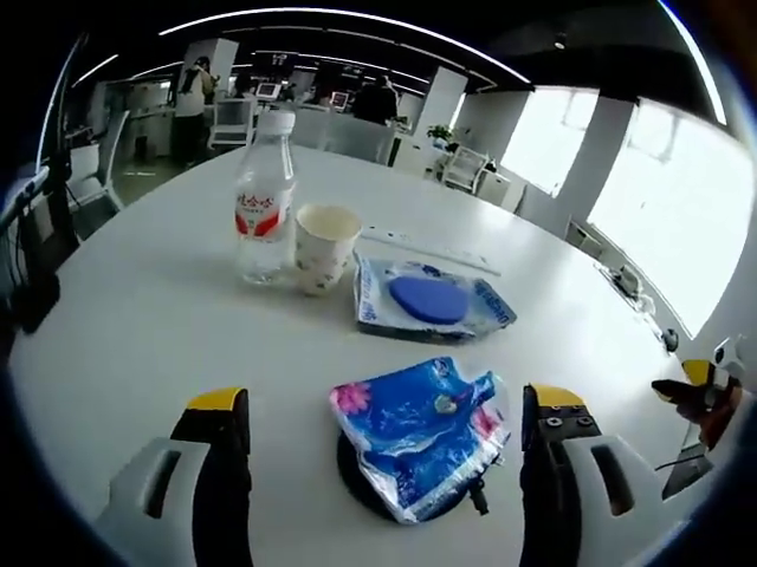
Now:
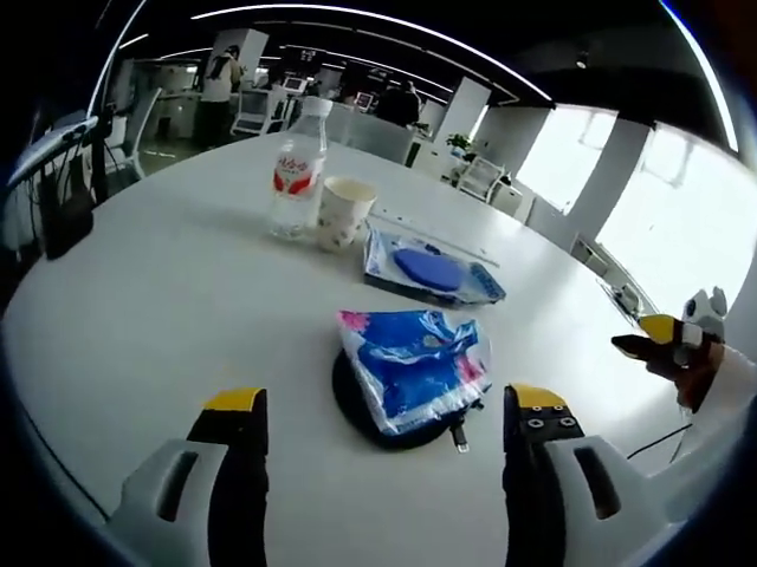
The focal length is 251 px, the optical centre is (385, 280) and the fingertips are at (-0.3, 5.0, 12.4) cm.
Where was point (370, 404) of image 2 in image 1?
[383, 496]
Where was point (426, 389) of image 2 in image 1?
[442, 465]
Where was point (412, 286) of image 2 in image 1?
[414, 328]
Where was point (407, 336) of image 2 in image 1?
[415, 400]
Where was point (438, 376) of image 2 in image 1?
[454, 447]
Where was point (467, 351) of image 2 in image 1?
[483, 404]
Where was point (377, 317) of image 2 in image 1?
[379, 383]
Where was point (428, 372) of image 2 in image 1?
[443, 446]
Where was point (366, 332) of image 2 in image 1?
[367, 411]
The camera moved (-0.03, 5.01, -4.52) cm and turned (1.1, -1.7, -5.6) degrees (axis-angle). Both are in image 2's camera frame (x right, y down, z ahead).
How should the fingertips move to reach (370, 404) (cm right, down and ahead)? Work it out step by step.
In image 1: (383, 496)
Lens distortion: too large to triangulate
Depth by eye ≈ 15.2 cm
Right of the camera ≈ -1.0 cm
Down from the camera ≈ 8.2 cm
Offset = (right, down, depth) - fingertips = (-1.0, 8.2, 15.2) - (-0.3, 5.0, 12.4) = (-0.7, 3.2, 2.8) cm
Between the fingers? no
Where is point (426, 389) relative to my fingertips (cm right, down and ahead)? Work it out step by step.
In image 1: (442, 465)
Lens distortion: too large to triangulate
Depth by eye ≈ 17.6 cm
Right of the camera ≈ 3.1 cm
Down from the camera ≈ 8.2 cm
Offset = (right, down, depth) - fingertips = (3.1, 8.2, 17.6) - (-0.3, 5.0, 12.4) = (3.4, 3.2, 5.2) cm
Between the fingers? no
